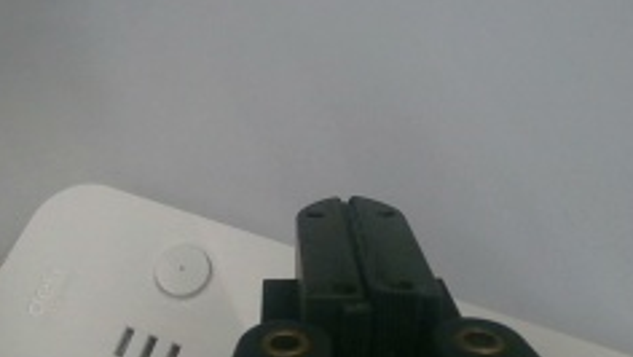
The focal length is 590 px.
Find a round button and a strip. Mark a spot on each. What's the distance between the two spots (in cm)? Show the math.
Round button: at (183, 272), depth ≈ 15.6 cm
Strip: at (103, 320), depth ≈ 15.2 cm
Offset across the image ≈ 2.4 cm
Depth offset = 15.6 - 15.2 = 0.4 cm
Straight-line distance = √(offset across the image² + depth offset²) = √(2.4² + 0.4²) = 2.4 cm
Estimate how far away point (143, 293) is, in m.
0.15
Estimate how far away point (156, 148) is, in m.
0.21
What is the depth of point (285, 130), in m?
0.22
